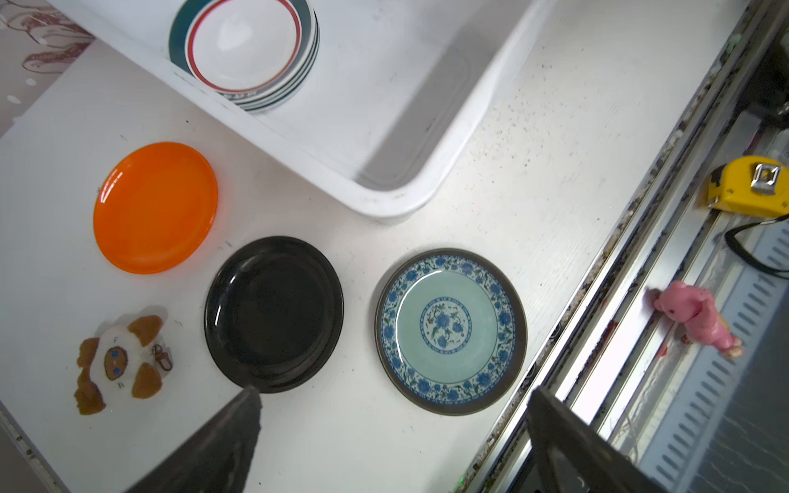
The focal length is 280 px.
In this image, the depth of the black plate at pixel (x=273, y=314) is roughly 30 centimeters.
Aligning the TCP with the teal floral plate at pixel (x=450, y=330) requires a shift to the right.
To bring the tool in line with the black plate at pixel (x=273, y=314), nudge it left.
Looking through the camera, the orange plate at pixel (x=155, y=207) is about 34 centimeters away.
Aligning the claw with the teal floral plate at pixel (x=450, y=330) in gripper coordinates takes 6 centimeters to the right and 12 centimeters down.
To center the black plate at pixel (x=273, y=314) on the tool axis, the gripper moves 13 centimeters to the left and 12 centimeters down.
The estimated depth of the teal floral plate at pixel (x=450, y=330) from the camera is 29 centimeters.
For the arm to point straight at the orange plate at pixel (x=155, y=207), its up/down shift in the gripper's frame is 3 centimeters down.
